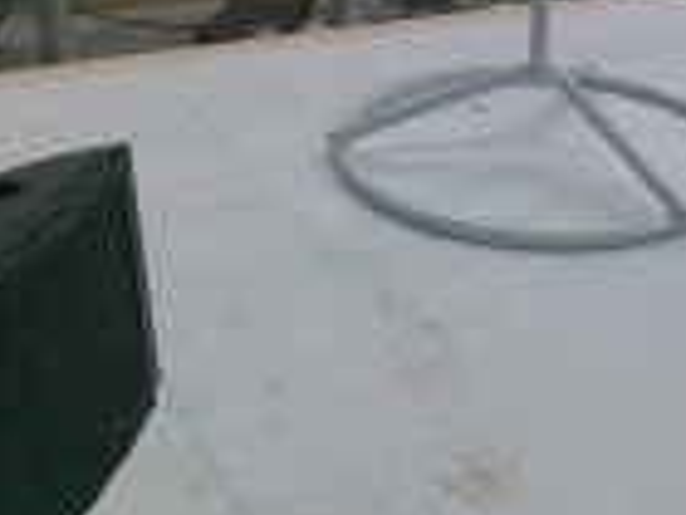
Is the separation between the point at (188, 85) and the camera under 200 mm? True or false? false
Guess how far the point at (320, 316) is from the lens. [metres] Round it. approx. 0.27 m
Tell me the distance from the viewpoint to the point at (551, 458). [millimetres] approx. 222 mm
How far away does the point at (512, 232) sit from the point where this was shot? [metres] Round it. approx. 0.30 m
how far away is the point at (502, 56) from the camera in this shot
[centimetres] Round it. approx. 44 cm
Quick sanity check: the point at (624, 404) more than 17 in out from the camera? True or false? false
